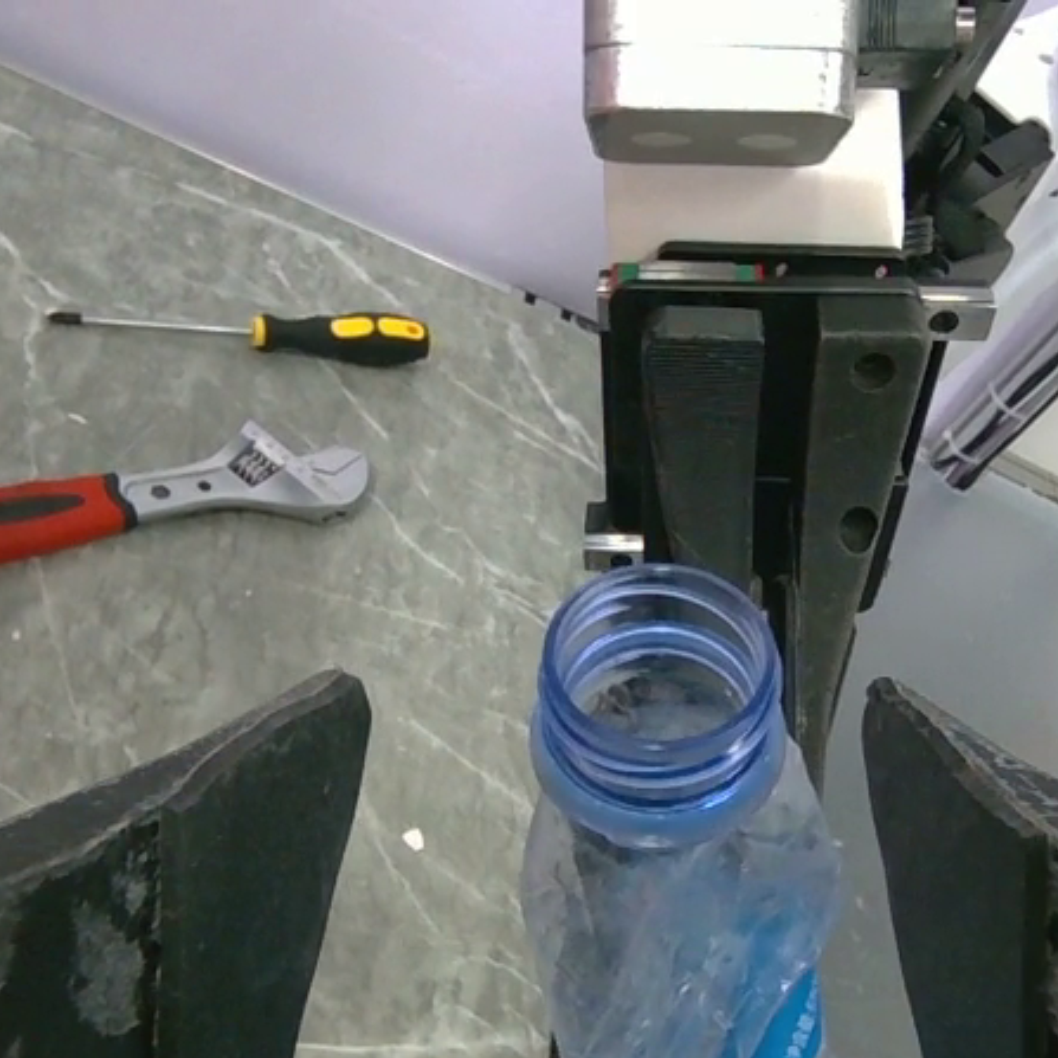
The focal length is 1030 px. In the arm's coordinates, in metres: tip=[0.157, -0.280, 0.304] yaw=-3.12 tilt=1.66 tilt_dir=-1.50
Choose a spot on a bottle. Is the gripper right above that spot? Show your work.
Bottle: pixel (680, 779)
Where the gripper would land: (611, 694)
Gap right in the picture ≈ 0.005 m
Gap up in the picture ≈ -0.021 m
Picture right, in the arm's axes = (cos(yaw), sin(yaw)) = (cos(-3.12), sin(-3.12)) = (-1.000, -0.022)
Picture up, in the arm's axes = (-sin(yaw), cos(yaw)) = (0.022, -1.000)
Move = gap right * picture right + gap up * picture up = 0.005 * (-1.000, -0.022) + (-0.021) * (0.022, -1.000) = (-0.005, 0.021) m
Target = tip + move = (0.157, -0.280) + (-0.005, 0.021) = (0.152, -0.259) m
Length of the move = sqrt((-0.005)^2 + 0.021^2) = 0.022 m
Lined up (within 0.02 m)? 0.022 >= 0.02, so no
